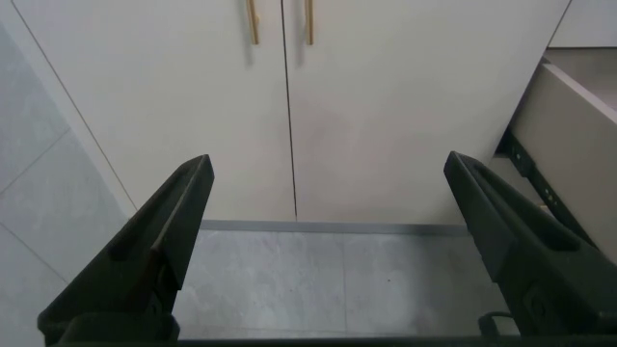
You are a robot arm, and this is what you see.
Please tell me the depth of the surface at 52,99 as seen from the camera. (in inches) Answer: 20.9
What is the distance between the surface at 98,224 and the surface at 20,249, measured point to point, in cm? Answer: 16.5
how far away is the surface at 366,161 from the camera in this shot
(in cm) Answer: 61.4
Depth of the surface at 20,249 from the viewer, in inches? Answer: 19.5
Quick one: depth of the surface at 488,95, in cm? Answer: 50.5
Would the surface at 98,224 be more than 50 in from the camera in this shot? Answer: No.
